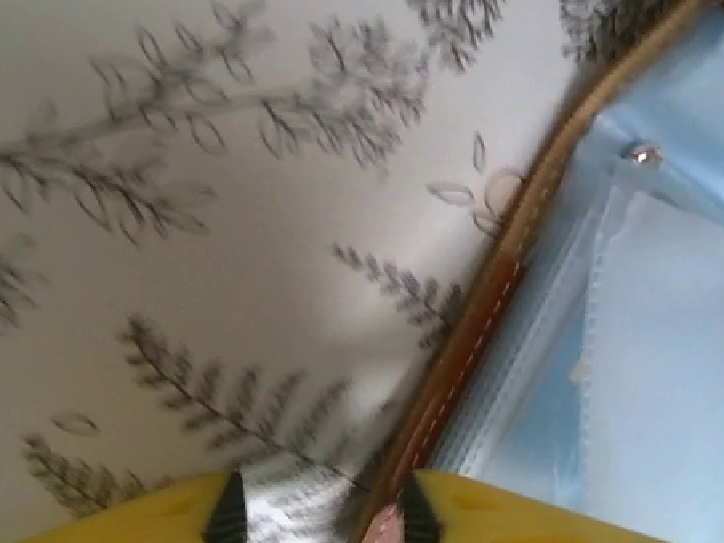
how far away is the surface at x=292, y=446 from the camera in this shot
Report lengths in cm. 9.4 cm.
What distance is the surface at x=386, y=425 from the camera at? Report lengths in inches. 4.0 in.
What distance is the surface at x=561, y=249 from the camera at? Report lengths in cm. 9.9 cm.
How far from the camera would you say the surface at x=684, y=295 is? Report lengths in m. 0.111 m.
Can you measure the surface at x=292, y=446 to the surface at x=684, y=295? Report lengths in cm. 7.2 cm.
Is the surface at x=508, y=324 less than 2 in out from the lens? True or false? False.
